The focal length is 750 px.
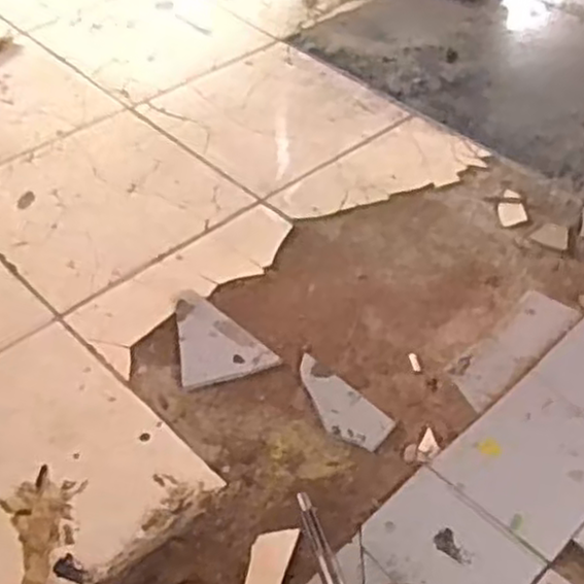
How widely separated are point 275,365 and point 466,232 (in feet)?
1.404

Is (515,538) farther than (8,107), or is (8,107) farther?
(8,107)

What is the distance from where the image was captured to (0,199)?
1.341m

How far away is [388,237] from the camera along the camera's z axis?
1.249m

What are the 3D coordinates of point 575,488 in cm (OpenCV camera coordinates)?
(35.7, 24.8, 89.9)

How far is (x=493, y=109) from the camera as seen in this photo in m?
1.533

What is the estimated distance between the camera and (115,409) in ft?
3.339

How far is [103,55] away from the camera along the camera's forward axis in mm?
1699

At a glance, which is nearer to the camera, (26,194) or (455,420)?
(455,420)

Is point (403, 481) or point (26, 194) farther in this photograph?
point (26, 194)

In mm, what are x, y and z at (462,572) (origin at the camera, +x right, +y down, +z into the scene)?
(200, 327, 832)

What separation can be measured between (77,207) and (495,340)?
0.739m

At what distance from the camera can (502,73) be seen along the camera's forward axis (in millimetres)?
1638

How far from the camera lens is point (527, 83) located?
1.607m

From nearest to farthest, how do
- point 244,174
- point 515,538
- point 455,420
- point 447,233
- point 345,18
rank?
point 515,538, point 455,420, point 447,233, point 244,174, point 345,18

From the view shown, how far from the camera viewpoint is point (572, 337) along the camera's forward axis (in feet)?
3.545

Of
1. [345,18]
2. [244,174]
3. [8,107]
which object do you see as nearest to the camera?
[244,174]

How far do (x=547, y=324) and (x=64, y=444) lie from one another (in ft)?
2.337

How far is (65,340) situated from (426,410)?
1.738ft

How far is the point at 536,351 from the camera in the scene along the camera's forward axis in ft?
3.520

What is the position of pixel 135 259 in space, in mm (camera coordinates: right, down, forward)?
(-248, -48, 1229)

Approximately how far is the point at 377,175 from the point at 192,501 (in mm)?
708

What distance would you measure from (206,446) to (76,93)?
921 mm
